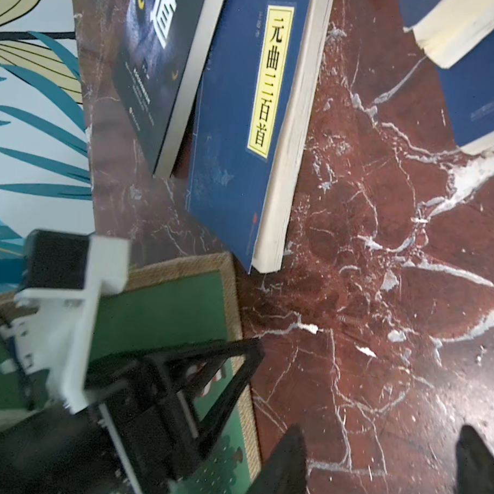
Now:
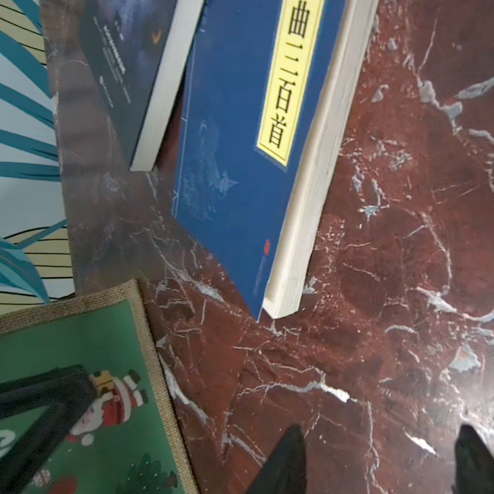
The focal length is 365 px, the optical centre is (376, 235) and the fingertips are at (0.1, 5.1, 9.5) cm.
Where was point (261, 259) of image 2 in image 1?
[251, 228]
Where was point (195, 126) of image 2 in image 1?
[203, 138]
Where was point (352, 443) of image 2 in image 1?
[321, 365]
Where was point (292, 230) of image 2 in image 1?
[271, 204]
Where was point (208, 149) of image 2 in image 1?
[213, 154]
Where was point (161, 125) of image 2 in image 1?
[178, 140]
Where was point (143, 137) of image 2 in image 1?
[164, 150]
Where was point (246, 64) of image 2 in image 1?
[239, 90]
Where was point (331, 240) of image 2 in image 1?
[301, 211]
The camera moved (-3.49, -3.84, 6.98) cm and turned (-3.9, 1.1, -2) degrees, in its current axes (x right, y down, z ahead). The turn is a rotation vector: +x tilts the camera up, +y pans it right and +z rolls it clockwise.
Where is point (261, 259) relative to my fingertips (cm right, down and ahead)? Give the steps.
Same point in image 1: (251, 228)
Lens distortion: small
Corrected for the turn = (251, 228) rotated by (3.9, -1.1, 2) degrees = (243, 198)
Shift in y = 198 - 259 = -61 px
Pixels from centre = 198 - 235 = -37 px
Depth = (focal length * move down - pixels from centre * move ahead) / shift = (365 * (-3.84) - (-37) * 6.98) / (-61) = (-1401.6 - (-258.26)) / (-61) = -1143.34 / (-61) = 18.7 cm
Right of the camera = (x - centre x) * depth / focal length = (261 - 376) * 18.7 / 365 = -5.9 cm
Down from the camera = (y - centre y) * depth / focal length = (259 - 235) * 18.7 / 365 = 1.2 cm
From the fingertips = (right, down, depth) - fingertips = (-5.9, 1.2, 18.7) - (0.1, 5.1, 9.5) = (-6.0, -3.9, 9.2) cm
Would closing now pinch that exact spot? no
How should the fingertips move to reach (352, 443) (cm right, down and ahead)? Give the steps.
Same point in image 1: (321, 365)
Lens distortion: small
Corrected for the turn = (321, 365) rotated by (3.9, -1.1, 2) degrees = (311, 336)
Shift in y = 336 - 443 = -107 px
Pixels from centre = 336 - 235 = 101 px
Depth = (focal length * move down - pixels from centre * move ahead) / shift = (365 * (-3.84) - 101 * 6.98) / (-107) = (-1401.6 - 704.98) / (-107) = -2106.58 / (-107) = 19.7 cm
Right of the camera ~ -1.3 cm
Down from the camera ~ 10.5 cm
From the fingertips = (right, down, depth) - fingertips = (-1.3, 10.5, 19.7) - (0.1, 5.1, 9.5) = (-1.4, 5.4, 10.2) cm
Would closing now pinch that exact spot? no
